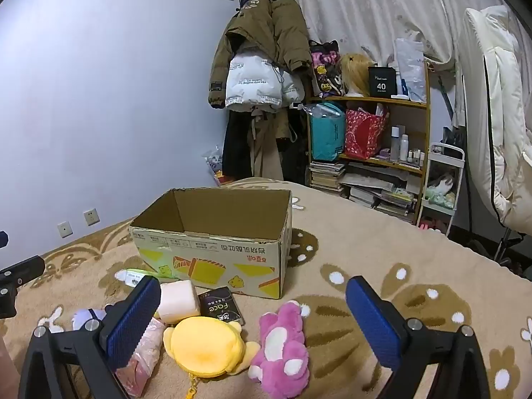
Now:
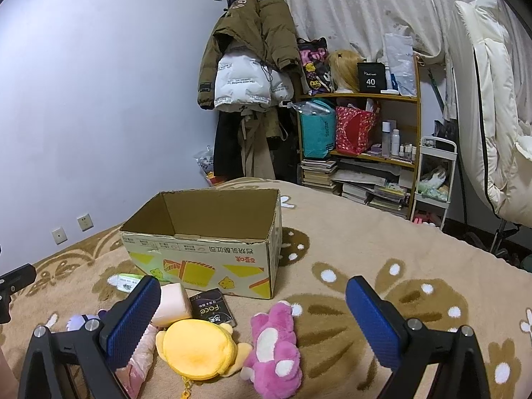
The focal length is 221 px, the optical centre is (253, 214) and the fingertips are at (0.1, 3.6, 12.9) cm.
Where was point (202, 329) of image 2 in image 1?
[210, 327]
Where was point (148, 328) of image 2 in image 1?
[155, 325]
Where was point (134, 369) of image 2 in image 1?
[140, 365]
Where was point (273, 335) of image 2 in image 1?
[282, 334]
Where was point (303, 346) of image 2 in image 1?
[310, 346]
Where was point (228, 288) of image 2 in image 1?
[237, 287]
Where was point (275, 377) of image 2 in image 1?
[283, 375]
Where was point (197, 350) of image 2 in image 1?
[204, 347]
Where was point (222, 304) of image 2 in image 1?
[231, 303]
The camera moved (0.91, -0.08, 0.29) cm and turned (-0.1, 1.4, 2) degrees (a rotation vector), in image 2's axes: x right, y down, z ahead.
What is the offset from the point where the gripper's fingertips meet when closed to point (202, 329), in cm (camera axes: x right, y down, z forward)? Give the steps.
In image 1: (210, 327)
Lens distortion: too large to triangulate
Depth by eye ~ 22.4 cm
Right of the camera ~ -5.9 cm
Down from the camera ~ 13.3 cm
From the fingertips = (right, down, depth) - fingertips = (-5.9, 13.3, 22.4) - (0.1, 3.6, 12.9) = (-6.0, 9.7, 9.5) cm
Would closing now pinch that exact spot? no
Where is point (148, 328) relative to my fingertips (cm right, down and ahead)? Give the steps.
In image 1: (155, 325)
Lens distortion: too large to triangulate
Depth by eye ~ 24.8 cm
Right of the camera ~ -14.3 cm
Down from the camera ~ 15.7 cm
From the fingertips = (right, down, depth) - fingertips = (-14.3, 15.7, 24.8) - (0.1, 3.6, 12.9) = (-14.4, 12.1, 11.9) cm
Would closing now pinch that exact spot? no
